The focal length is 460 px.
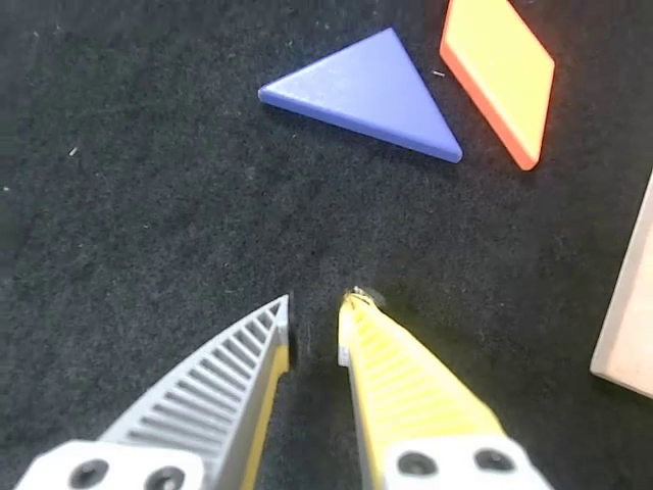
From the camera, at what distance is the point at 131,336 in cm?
14.2

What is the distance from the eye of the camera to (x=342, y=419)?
0.445ft

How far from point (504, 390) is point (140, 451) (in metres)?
0.103

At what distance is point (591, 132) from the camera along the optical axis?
0.145 meters

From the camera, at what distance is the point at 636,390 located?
0.133 m

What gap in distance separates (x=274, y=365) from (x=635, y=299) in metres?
0.105

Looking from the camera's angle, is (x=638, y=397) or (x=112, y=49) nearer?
(x=638, y=397)

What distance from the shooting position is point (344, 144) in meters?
0.148

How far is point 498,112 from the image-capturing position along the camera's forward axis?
140mm

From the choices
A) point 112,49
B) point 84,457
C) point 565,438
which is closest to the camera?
point 84,457

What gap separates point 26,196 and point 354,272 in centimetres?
10.8

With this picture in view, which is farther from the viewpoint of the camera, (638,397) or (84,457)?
(638,397)

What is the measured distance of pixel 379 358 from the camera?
10.2cm

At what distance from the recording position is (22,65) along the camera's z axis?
0.157 m

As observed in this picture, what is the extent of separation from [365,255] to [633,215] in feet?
0.268

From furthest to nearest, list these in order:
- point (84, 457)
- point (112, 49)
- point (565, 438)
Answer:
point (112, 49) → point (565, 438) → point (84, 457)

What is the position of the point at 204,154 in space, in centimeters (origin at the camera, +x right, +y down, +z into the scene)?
(-3.6, -2.7, 14.9)

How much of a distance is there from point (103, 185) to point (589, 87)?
15.8cm

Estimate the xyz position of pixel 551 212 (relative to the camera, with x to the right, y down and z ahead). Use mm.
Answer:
(72, -8, 142)

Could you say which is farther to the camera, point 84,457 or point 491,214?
point 491,214

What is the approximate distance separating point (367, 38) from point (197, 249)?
88mm

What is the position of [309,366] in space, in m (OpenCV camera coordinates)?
(-0.002, 0.038, 0.138)

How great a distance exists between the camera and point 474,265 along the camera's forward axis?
141 mm
